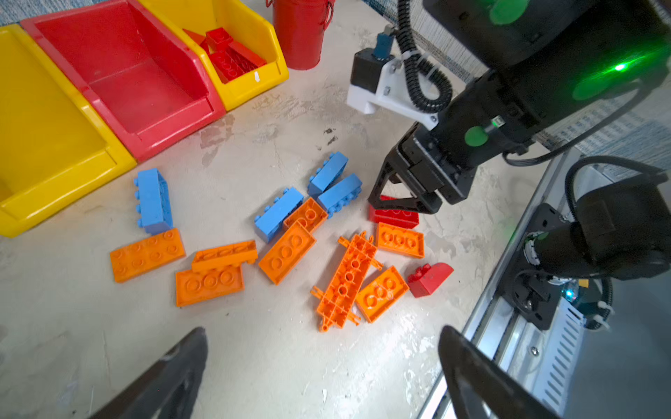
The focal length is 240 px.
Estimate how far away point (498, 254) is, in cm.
34.6
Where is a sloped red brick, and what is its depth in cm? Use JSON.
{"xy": [430, 279], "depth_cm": 27.4}
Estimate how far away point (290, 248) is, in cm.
26.4
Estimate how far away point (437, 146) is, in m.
0.200
